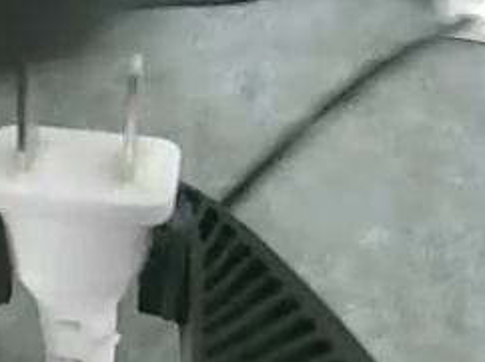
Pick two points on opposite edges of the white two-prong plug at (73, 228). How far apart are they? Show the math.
True size ≈ 2.4 cm
Endpoints: (12, 253), (178, 186)
Size in pixels = √((178 - 12)² + (253 - 186)²) = 179 px
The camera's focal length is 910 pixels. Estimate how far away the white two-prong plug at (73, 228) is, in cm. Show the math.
Distance = focal length × true size / size in pixels = 910 × 2.4 / 179 = 12.2 cm
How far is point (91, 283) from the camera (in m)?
0.124
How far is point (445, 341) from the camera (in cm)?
32.3
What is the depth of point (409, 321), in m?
0.316
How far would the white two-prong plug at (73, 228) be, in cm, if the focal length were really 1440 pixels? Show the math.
Distance = focal length × true size / size in pixels = 1440 × 2.4 / 179 = 19.3 cm
